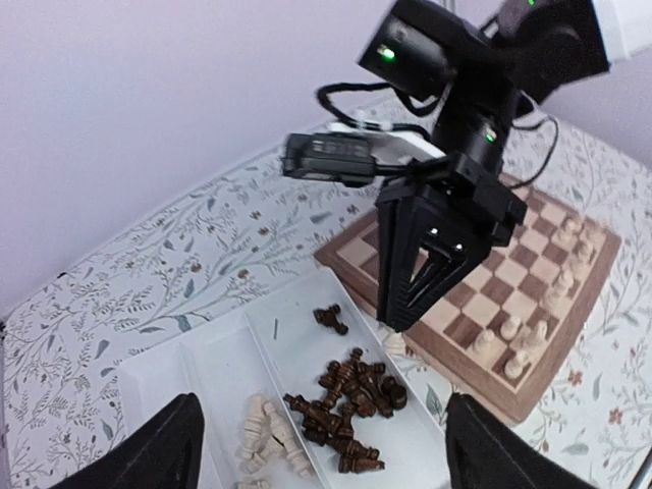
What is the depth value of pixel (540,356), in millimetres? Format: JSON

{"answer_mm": 269}

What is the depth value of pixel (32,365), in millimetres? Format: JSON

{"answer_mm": 371}

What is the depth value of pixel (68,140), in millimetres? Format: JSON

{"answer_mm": 422}

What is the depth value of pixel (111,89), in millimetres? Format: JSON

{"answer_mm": 426}

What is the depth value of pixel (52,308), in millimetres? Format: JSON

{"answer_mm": 444}

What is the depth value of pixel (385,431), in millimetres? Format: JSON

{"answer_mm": 274}

